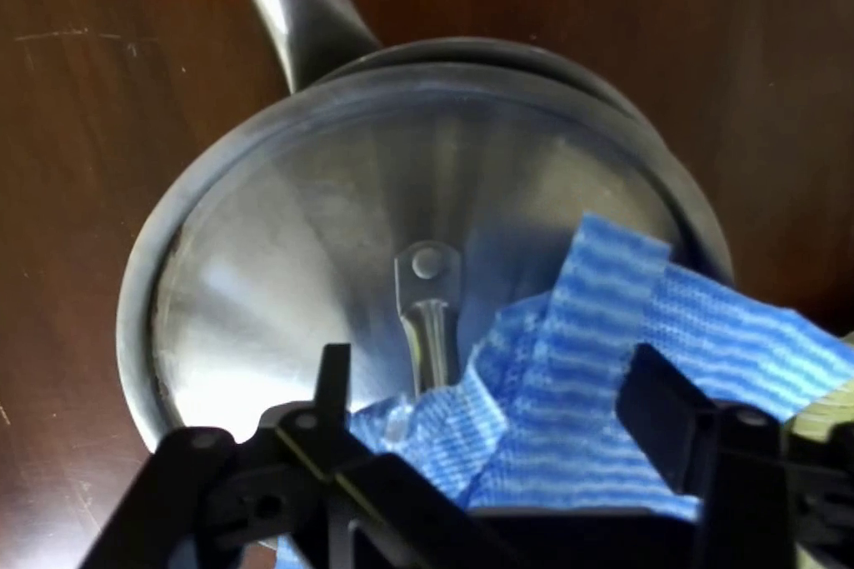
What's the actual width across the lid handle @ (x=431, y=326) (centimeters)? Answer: That'd be about 1.6cm.
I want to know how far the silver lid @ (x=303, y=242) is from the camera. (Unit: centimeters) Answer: Approximately 17.3cm.
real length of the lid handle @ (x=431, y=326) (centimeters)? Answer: close to 4.0cm
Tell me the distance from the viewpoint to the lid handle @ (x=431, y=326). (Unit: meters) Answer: 0.169m or so.
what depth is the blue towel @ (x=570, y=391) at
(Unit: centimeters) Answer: I'd estimate 15.7cm.
